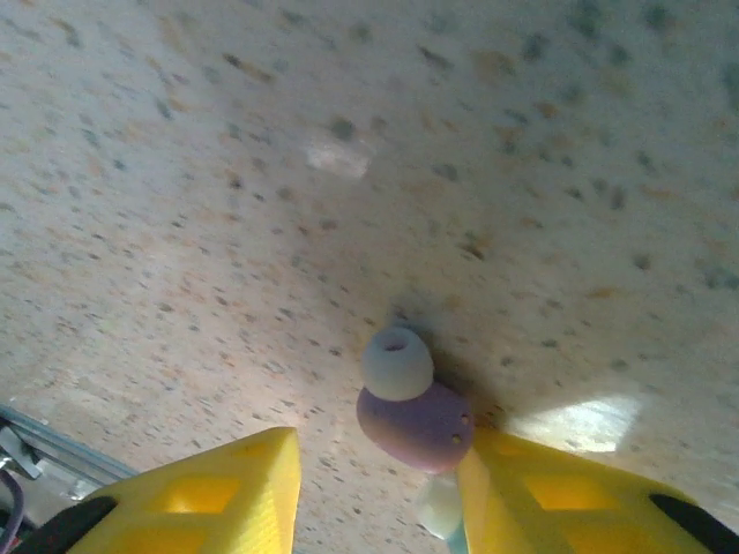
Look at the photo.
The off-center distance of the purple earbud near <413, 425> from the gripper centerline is 6 millimeters to the right.
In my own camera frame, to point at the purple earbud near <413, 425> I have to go up.
